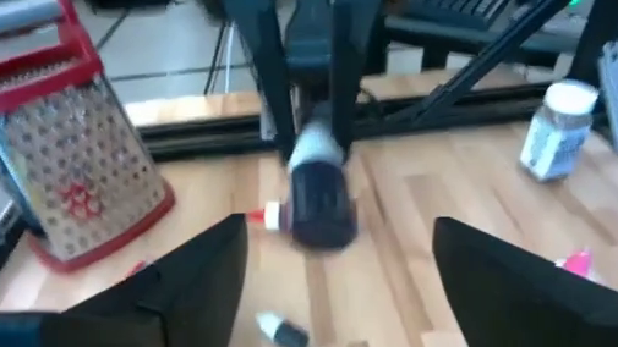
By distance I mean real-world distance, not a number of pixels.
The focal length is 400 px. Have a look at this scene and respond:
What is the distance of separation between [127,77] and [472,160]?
2639 millimetres

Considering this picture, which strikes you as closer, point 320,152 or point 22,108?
point 320,152

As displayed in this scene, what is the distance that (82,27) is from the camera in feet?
1.15

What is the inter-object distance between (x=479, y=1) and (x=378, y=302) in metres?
0.58

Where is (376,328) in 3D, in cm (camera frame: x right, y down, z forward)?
(5.7, 13.1, 34.0)

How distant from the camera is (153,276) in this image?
70 millimetres

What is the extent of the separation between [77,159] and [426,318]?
1.134ft

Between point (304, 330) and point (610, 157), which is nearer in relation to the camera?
point (304, 330)

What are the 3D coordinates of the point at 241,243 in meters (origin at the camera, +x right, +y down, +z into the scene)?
(-0.017, 0.017, 0.098)

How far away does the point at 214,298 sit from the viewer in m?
0.08

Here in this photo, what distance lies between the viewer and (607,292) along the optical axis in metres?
0.07

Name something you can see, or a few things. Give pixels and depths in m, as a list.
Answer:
- metal grater (45, 135): 0.339 m

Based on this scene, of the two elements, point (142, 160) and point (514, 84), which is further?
point (514, 84)

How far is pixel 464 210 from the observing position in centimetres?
43.4

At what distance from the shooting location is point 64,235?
386 mm

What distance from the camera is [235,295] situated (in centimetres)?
9.5

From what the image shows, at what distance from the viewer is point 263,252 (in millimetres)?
408

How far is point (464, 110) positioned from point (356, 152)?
0.551ft
